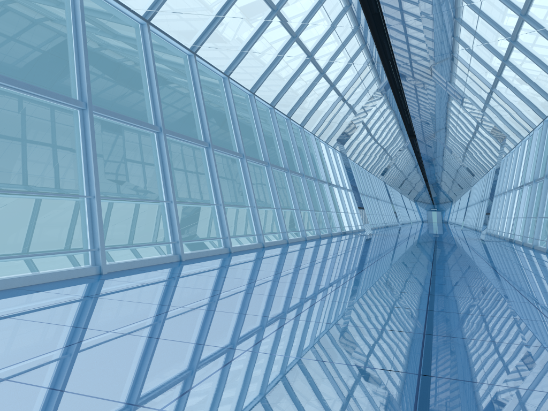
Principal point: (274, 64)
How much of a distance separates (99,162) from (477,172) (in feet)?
109

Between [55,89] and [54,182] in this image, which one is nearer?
[54,182]

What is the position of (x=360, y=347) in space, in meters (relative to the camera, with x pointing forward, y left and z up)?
(2.92, -0.56, -1.83)

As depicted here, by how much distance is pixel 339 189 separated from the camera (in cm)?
2119

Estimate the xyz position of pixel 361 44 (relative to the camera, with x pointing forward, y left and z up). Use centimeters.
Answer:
(779, -150, 35)

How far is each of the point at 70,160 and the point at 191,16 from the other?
4189 cm

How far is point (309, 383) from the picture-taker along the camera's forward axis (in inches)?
89.1

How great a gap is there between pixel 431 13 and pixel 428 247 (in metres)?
9.10

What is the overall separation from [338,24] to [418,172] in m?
24.6

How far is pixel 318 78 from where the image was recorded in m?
10.8

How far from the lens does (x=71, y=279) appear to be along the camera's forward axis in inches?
208

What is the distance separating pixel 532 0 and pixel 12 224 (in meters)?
50.6

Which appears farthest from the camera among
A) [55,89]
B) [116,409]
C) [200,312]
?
[55,89]

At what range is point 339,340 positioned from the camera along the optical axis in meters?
3.06

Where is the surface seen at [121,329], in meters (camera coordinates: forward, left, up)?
(3.15, 1.06, -1.85)

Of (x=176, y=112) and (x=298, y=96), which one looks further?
(x=176, y=112)

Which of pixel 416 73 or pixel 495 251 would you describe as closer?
pixel 416 73

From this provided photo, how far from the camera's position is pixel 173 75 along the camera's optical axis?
141ft

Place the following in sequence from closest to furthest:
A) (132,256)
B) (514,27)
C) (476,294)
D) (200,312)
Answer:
(200,312), (476,294), (514,27), (132,256)

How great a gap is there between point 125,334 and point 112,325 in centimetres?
27

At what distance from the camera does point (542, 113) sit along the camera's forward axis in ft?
51.6

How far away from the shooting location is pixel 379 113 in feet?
43.8

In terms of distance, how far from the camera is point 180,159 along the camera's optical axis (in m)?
37.1
